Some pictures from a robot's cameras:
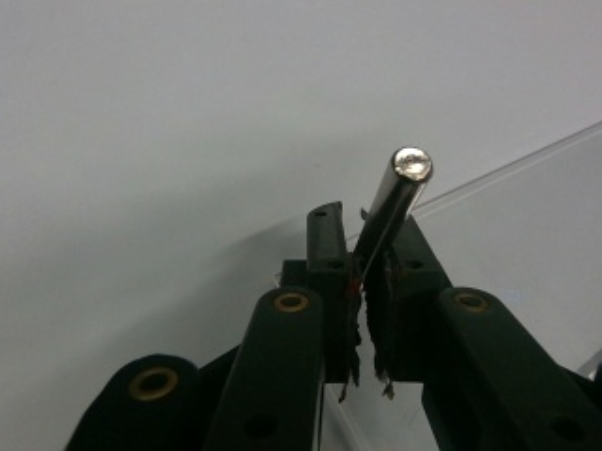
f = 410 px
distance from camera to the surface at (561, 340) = 4.6 inches
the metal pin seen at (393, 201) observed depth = 2.8 inches
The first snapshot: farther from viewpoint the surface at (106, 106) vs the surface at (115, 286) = the surface at (106, 106)
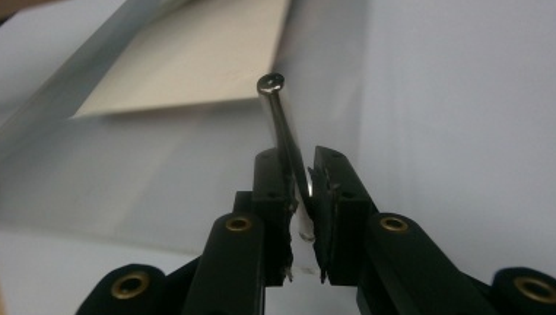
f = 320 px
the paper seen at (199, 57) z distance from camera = 10.1 inches
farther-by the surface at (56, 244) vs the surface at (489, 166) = 1.0 inches
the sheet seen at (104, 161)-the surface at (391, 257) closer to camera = the surface at (391, 257)
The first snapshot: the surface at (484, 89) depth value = 6.3 inches
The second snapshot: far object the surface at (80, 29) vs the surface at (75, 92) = the surface at (80, 29)
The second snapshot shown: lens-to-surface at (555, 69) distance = 7.1 inches
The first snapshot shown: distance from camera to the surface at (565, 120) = 6.2 inches
